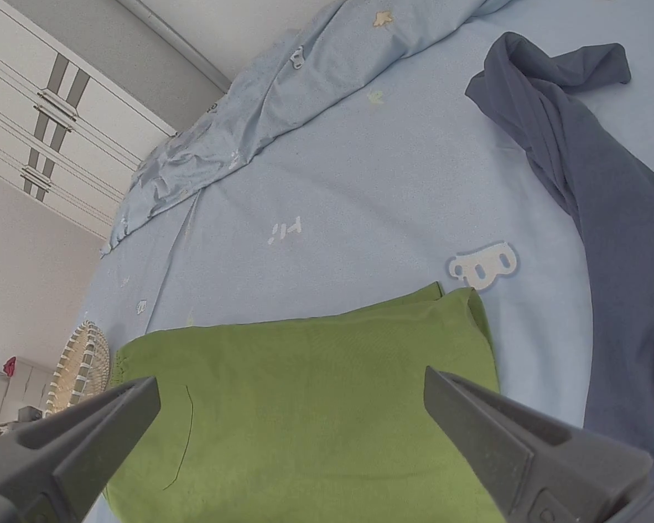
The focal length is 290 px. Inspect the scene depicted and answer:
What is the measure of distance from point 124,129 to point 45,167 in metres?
0.86

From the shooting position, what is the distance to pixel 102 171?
130.1 cm

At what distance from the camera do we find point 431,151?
0.27 meters

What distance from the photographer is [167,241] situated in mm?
596

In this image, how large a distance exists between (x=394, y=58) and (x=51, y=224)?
2.82m

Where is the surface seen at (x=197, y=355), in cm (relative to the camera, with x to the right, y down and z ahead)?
(-14.7, 11.2, 30.5)

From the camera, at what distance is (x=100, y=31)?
2.576ft

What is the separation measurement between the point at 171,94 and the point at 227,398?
1.39 metres

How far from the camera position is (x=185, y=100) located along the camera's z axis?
115.8 centimetres

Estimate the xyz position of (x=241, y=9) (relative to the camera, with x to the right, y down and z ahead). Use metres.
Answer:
(-0.368, -1.196, 1.019)

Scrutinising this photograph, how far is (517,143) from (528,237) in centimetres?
7.9

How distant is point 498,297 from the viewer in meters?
0.18

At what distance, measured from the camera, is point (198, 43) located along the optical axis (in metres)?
1.15

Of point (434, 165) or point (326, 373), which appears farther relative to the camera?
point (434, 165)

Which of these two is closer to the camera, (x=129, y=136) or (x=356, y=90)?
(x=356, y=90)

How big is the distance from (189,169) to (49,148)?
4.654ft

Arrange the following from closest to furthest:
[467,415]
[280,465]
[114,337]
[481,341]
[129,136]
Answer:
[467,415]
[481,341]
[280,465]
[114,337]
[129,136]

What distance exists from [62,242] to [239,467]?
9.339ft

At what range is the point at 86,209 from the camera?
163.4cm

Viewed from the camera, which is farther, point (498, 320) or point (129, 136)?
point (129, 136)

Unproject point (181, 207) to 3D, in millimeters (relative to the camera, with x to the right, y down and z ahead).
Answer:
(-355, -130, 638)

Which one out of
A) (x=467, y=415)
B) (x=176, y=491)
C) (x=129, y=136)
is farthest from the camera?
(x=129, y=136)

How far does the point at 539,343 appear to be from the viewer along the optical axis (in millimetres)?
158
